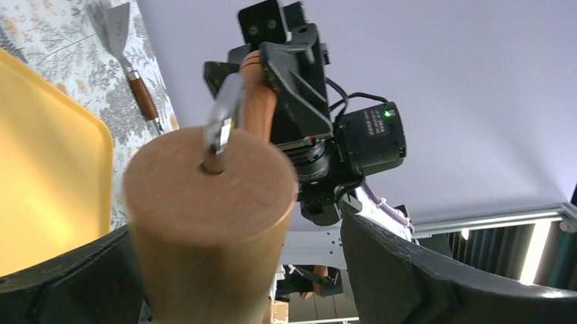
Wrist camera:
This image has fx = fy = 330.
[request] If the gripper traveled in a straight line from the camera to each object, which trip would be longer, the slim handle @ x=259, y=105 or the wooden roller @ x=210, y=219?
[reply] the slim handle
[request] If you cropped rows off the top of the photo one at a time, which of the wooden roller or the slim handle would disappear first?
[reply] the slim handle
